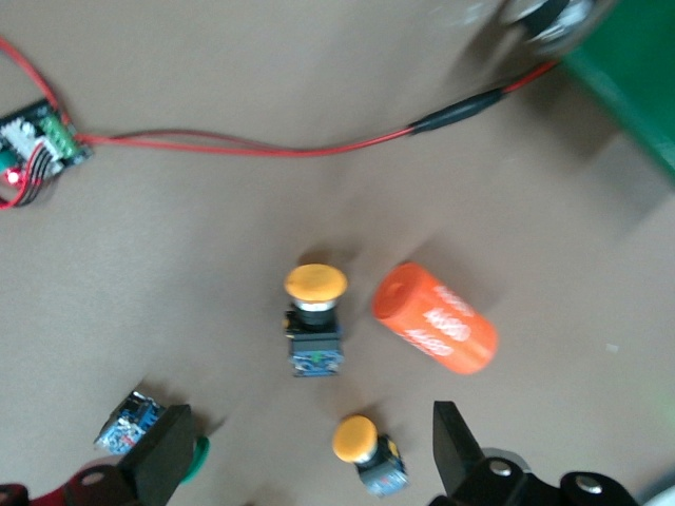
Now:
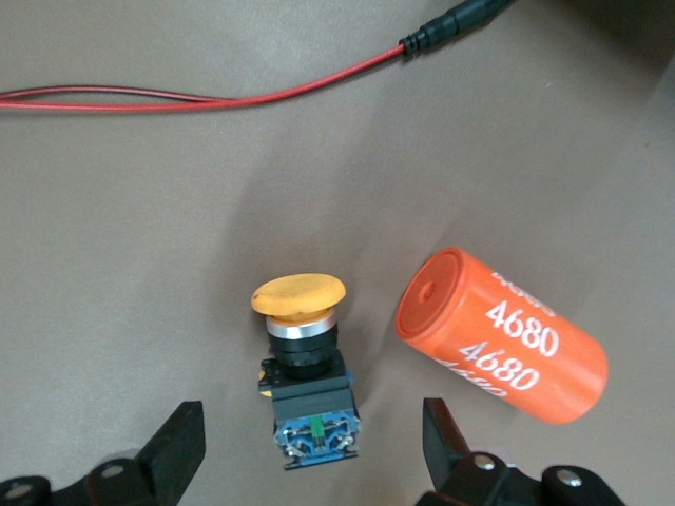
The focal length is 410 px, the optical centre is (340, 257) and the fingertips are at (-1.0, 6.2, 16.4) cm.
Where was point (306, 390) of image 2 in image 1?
[313, 337]
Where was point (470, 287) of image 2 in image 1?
[421, 297]
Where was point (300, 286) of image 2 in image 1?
[317, 278]
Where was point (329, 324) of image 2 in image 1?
[332, 303]
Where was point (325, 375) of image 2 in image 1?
[325, 330]
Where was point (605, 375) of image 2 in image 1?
[495, 350]
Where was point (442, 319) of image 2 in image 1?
[400, 312]
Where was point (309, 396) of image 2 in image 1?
[314, 341]
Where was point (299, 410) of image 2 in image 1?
[306, 347]
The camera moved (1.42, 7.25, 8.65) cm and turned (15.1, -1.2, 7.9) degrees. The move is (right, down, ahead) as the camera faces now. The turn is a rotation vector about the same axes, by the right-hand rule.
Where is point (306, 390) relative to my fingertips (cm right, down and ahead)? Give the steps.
Match in image 1: (313, 337)
Lens distortion: small
Without the rotation = (313, 337) rotated by (-15.1, 1.2, -7.9) degrees = (340, 460)
Shift in y = 460 - 390 = 70 px
Pixels from centre = 460 - 257 = 203 px
Depth = (focal length · move down - pixels from centre · move ahead) / shift = (410 · 7.25 - 203 · 8.65) / 70 = (2972.5 - 1755.95) / 70 = 1216.55 / 70 = 17.4 cm
Right of the camera = (x - centre x) · depth / focal length = (306 - 340) · 17.4 / 410 = -1.4 cm
Down from the camera = (y - centre y) · depth / focal length = (390 - 257) · 17.4 / 410 = 5.6 cm
From the fingertips = (right, down, depth) - fingertips = (-1.4, 5.6, 17.4) - (-1.0, 6.2, 16.4) = (-0.4, -0.6, 1.0) cm
Is that point where the fingertips would close? maybe
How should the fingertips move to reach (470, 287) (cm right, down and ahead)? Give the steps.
Match in image 1: (421, 297)
Lens distortion: small
Without the rotation = (421, 297) rotated by (-15.1, 1.2, -7.9) degrees = (448, 398)
Shift in y = 398 - 287 = 111 px
Pixels from centre = 398 - 257 = 141 px
Depth = (focal length · move down - pixels from centre · move ahead) / shift = (410 · 7.25 - 141 · 8.65) / 111 = (2972.5 - 1219.65) / 111 = 1752.85 / 111 = 15.8 cm
Right of the camera = (x - centre x) · depth / focal length = (470 - 340) · 15.8 / 410 = 5.0 cm
Down from the camera = (y - centre y) · depth / focal length = (287 - 257) · 15.8 / 410 = 1.2 cm
From the fingertips = (right, down, depth) - fingertips = (5.0, 1.2, 15.8) - (-1.0, 6.2, 16.4) = (6.0, -5.0, -0.6) cm
Is that point where the fingertips would close? no
